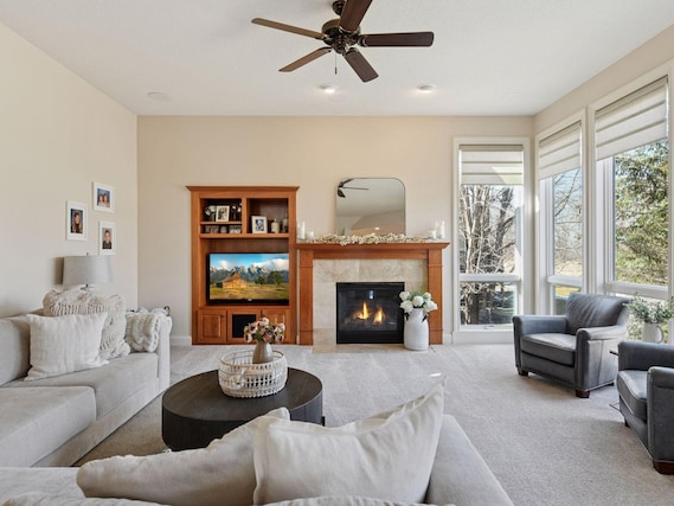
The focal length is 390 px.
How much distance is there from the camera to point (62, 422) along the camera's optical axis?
2254 mm

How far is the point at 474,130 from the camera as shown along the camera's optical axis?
5450 millimetres

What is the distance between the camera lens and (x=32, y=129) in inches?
140

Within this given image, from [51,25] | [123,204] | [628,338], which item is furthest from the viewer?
[123,204]

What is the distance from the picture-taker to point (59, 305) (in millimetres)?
3079

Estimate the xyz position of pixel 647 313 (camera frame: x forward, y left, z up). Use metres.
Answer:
(3.07, -2.45, -0.48)

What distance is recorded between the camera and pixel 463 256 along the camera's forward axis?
18.1 feet

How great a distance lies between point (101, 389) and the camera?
2643mm

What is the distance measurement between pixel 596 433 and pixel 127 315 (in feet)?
12.7

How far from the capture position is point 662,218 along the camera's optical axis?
339 cm

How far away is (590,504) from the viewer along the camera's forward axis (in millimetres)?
2025

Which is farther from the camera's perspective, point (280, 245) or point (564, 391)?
point (280, 245)

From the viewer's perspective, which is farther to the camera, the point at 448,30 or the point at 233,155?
the point at 233,155

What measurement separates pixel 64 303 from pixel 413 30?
11.7 ft

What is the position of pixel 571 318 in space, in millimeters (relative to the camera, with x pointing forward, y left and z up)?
(4041, -2434, -676)

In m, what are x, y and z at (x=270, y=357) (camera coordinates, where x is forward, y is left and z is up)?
(2.52, 0.42, -0.67)

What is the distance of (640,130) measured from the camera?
11.5 ft

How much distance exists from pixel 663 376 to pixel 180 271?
5.17m

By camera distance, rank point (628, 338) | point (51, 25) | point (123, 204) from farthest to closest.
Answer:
point (123, 204) > point (628, 338) > point (51, 25)

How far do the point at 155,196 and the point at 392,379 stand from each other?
156 inches

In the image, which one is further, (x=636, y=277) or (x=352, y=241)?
(x=352, y=241)

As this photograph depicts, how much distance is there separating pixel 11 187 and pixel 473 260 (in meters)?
5.19

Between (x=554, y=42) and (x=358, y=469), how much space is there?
3.96m
